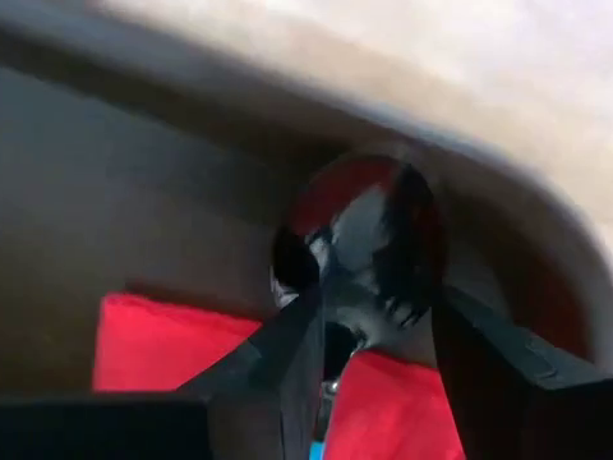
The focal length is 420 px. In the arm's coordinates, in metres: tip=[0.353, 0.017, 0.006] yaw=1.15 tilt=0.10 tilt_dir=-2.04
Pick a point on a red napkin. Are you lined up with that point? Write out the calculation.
Red napkin: at (164, 340)
Going straight down, the gripper lands at: (379, 304)
Offset right in the picture ≈ -0.062 m
Offset up in the picture ≈ -0.016 m
Picture right, in the arm's axes = (cos(yaw), sin(yaw)) = (cos(1.15), sin(1.15)) = (0.408, 0.913)
Picture up, in the arm's axes = (-sin(yaw), cos(yaw)) = (-0.913, 0.408)
Move = offset right × picture right + offset up × picture up = -0.062 × (0.408, 0.913) + (-0.016) × (-0.913, 0.408) = (-0.011, -0.063) m
New position = tip + move = (0.353, 0.017) + (-0.011, -0.063) = (0.342, -0.046) m
Distance to move = √((-0.011)² + (-0.063)²) = 0.064 m
Lined up (within 0.02 m)? 0.064 ≥ 0.02, so no
